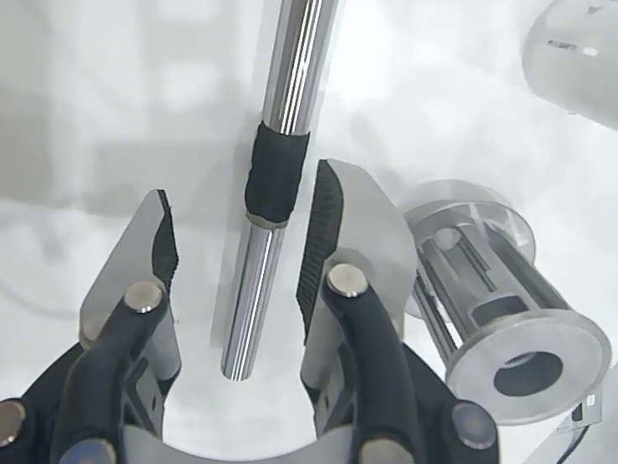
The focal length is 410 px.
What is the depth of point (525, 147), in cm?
14.9
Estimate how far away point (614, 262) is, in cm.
16.9
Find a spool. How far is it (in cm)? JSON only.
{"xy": [515, 349], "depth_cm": 10.9}
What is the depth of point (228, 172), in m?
0.161
